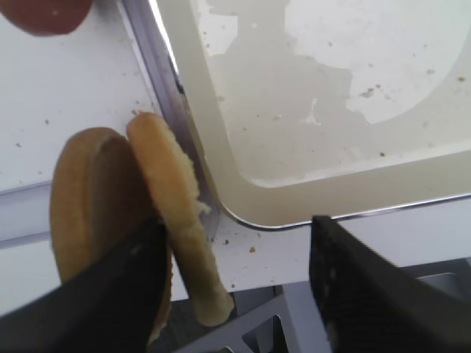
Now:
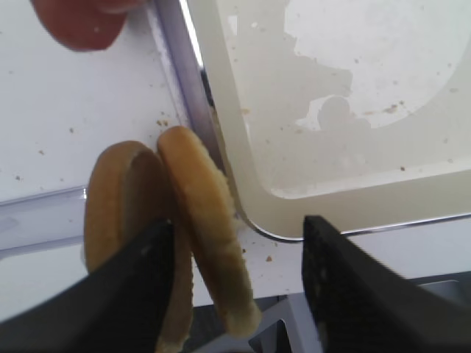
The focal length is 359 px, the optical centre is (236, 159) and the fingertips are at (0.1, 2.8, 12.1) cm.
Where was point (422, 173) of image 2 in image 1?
[405, 158]
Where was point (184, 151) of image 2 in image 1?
[148, 136]
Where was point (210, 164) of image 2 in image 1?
[175, 148]
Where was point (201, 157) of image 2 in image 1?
[165, 141]
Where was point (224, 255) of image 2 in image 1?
[185, 239]
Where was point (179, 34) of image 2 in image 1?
[149, 20]
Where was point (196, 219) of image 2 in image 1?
[158, 203]
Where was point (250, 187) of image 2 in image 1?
[228, 176]
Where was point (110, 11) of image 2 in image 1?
out of view
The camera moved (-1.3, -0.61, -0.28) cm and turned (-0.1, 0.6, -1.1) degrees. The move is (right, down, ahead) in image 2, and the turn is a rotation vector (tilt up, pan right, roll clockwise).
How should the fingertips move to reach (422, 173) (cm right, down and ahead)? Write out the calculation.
Same point in image 1: (405, 158)
Lens distortion: small
Without the rotation = (405, 158) rotated by (0.1, -0.6, 1.1) degrees = (400, 161)
Parallax in x = 400 - 422 = -22 px
Pixels from centre = 400 - 236 = 164 px
Depth = (focal length * move right - pixels from centre * move ahead) / parallax = (359 * (-1.3) - 164 * (-0.28)) / (-22) = (-466.7 - (-45.92)) / (-22) = -420.78 / (-22) = 19.1 cm
Right of the camera = (x - centre x) * depth / focal length = (422 - 236) * 19.1 / 359 = 9.9 cm
Down from the camera = (y - centre y) * depth / focal length = (173 - 159) * 19.1 / 359 = 0.7 cm
Offset = (right, down, depth) - fingertips = (9.9, 0.7, 19.1) - (0.1, 2.8, 12.1) = (9.8, -2.1, 7.0) cm
Between the fingers? no
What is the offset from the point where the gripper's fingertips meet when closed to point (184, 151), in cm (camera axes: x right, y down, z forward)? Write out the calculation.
Same point in image 1: (148, 136)
Lens distortion: small
Without the rotation = (148, 136) rotated by (0.1, -0.6, 1.1) degrees = (144, 134)
Parallax in x = 144 - 184 = -40 px
Pixels from centre = 144 - 236 = -92 px
Depth = (focal length * move right - pixels from centre * move ahead) / parallax = (359 * (-1.3) - (-92) * (-0.28)) / (-40) = (-466.7 - 25.76) / (-40) = -492.46 / (-40) = 12.3 cm
Right of the camera = (x - centre x) * depth / focal length = (184 - 236) * 12.3 / 359 = -1.8 cm
Down from the camera = (y - centre y) * depth / focal length = (151 - 159) * 12.3 / 359 = -0.3 cm
Offset = (right, down, depth) - fingertips = (-1.8, -0.3, 12.3) - (0.1, 2.8, 12.1) = (-1.9, -3.1, 0.2) cm
Between the fingers? no
